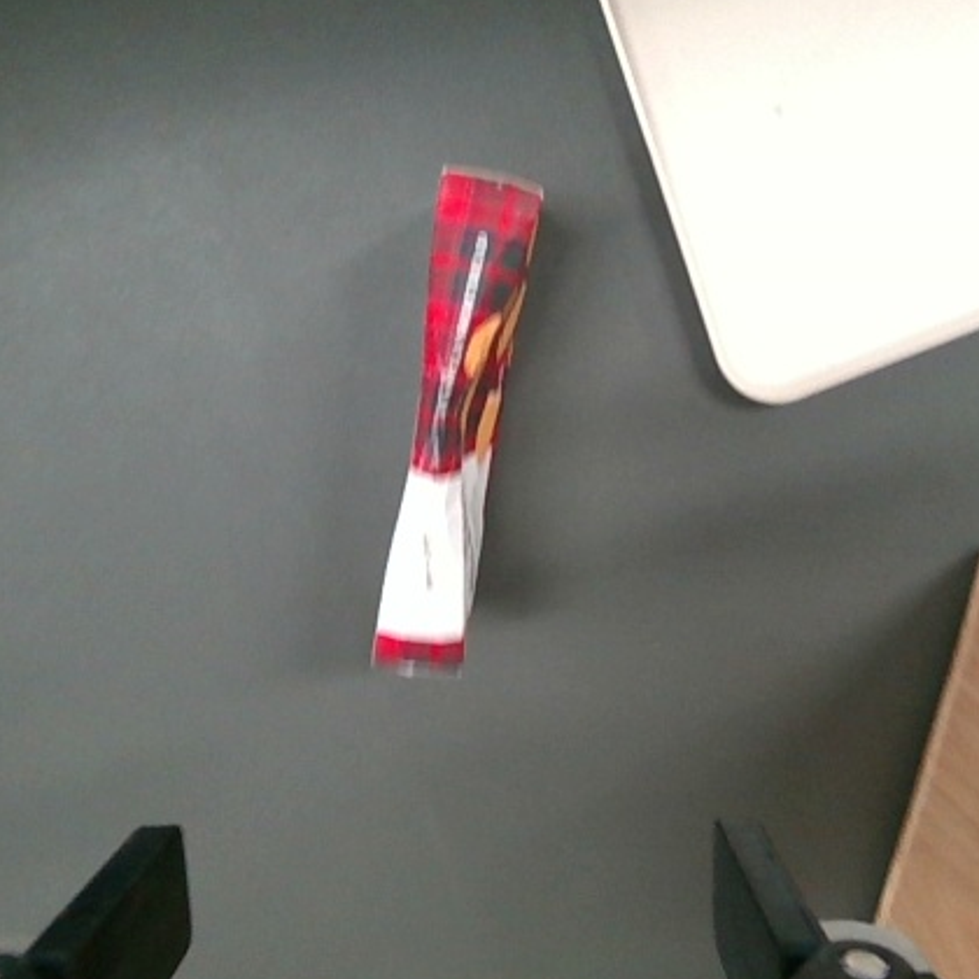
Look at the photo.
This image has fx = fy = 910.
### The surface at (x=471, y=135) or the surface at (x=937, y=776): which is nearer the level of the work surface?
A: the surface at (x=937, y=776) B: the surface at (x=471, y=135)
B

